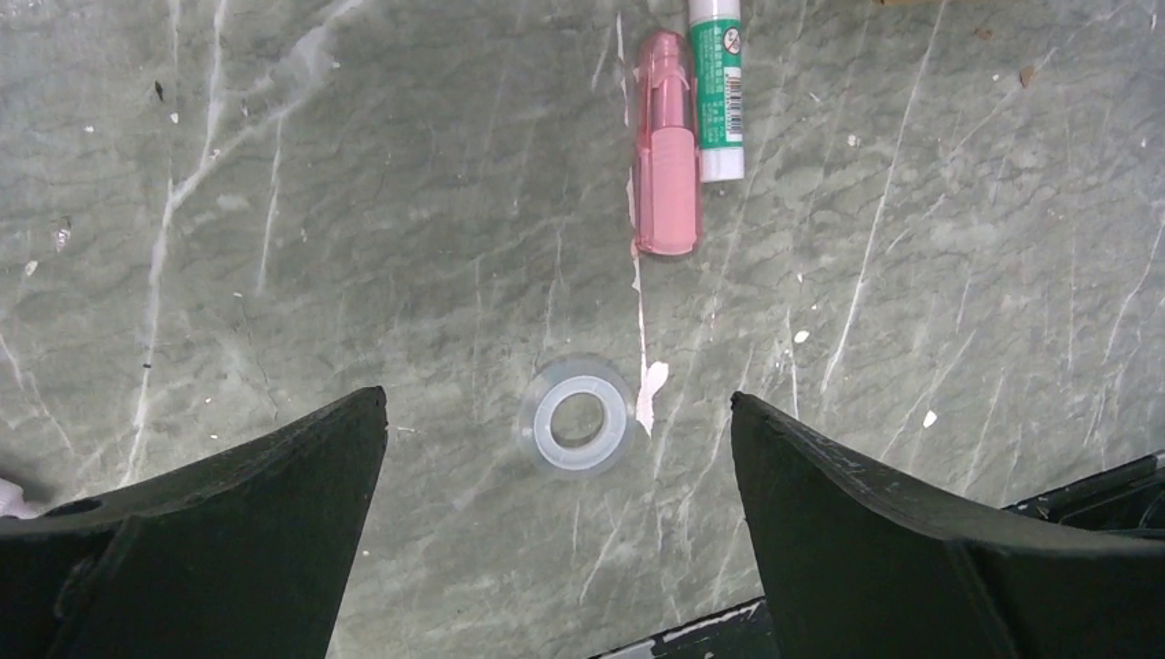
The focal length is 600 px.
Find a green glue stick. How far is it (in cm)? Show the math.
Pixel: (717, 129)
Endpoints: (696, 91), (740, 90)
Span in pixels = √((740 − 696)² + (91 − 90)²) = 44 px
Actual span ≈ 1.7 cm
Depth = focal length × actual span / span in pixels = 600 × 1.7 / 44 = 23.2 cm
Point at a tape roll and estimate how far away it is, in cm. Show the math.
Pixel: (580, 374)
Endpoints: (574, 356), (574, 477)
Span in pixels = 477 − 356 = 121 px
Actual span ≈ 5.3 cm
Depth = focal length × actual span / span in pixels = 600 × 5.3 / 121 = 26.3 cm
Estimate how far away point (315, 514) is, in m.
0.110
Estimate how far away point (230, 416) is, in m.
0.205
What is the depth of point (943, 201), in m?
0.303
